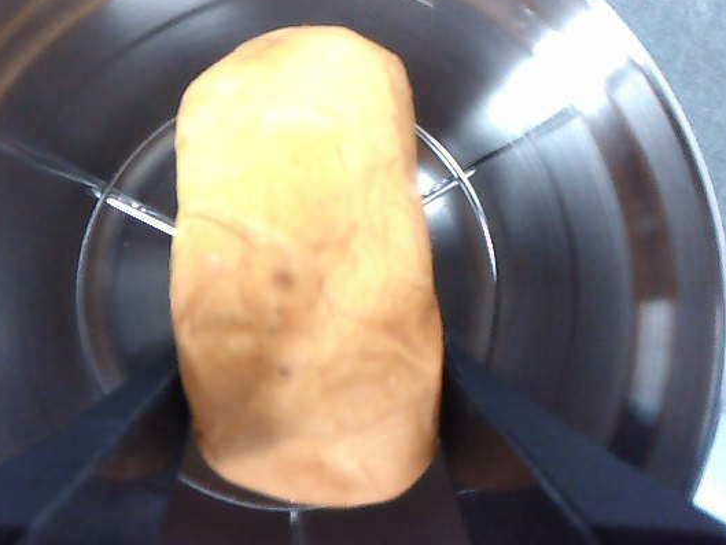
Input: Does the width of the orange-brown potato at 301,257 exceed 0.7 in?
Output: Yes
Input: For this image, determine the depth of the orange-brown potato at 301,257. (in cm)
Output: 9.5 cm
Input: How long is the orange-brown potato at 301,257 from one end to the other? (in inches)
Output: 3.2 in
